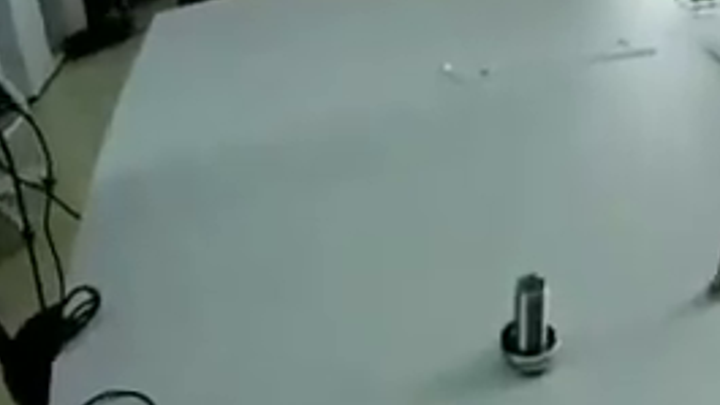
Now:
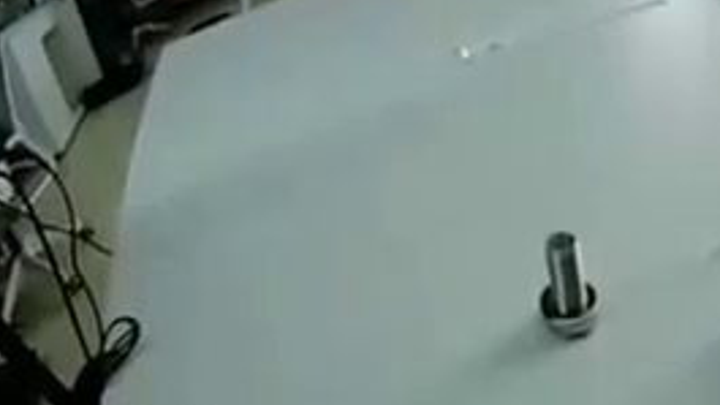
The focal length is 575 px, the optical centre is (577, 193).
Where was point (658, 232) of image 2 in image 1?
[622, 283]
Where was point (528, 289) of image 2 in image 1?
[491, 323]
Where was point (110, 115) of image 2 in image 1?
[89, 68]
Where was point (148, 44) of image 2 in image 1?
[137, 3]
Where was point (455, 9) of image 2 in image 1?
[449, 27]
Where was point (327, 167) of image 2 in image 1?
[305, 168]
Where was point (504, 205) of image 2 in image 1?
[475, 234]
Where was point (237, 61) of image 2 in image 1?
[228, 42]
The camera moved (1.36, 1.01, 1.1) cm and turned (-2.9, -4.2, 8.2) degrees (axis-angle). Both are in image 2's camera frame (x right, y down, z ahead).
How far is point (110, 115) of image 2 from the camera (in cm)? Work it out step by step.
Same point in image 1: (89, 68)
Lens distortion: too large to triangulate
Depth ~ 268.7 cm
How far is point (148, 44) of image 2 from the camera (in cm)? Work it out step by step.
Same point in image 1: (137, 3)
Lens distortion: too large to triangulate
Depth ~ 347.6 cm
